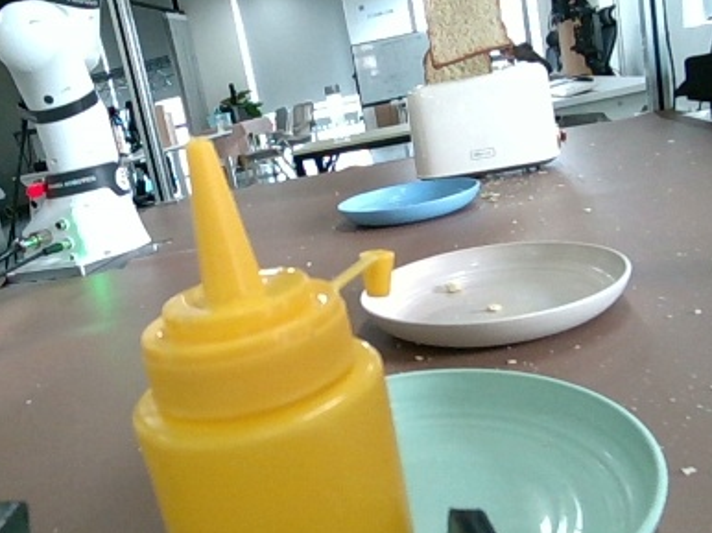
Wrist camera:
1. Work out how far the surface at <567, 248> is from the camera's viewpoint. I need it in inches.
23.6 in
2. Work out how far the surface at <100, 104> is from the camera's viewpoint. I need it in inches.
42.2 in
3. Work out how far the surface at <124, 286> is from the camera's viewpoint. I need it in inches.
35.5 in
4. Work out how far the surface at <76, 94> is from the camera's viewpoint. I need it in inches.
39.7 in
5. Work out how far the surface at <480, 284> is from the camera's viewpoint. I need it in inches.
23.0 in
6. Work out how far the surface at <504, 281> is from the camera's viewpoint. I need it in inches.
22.9 in
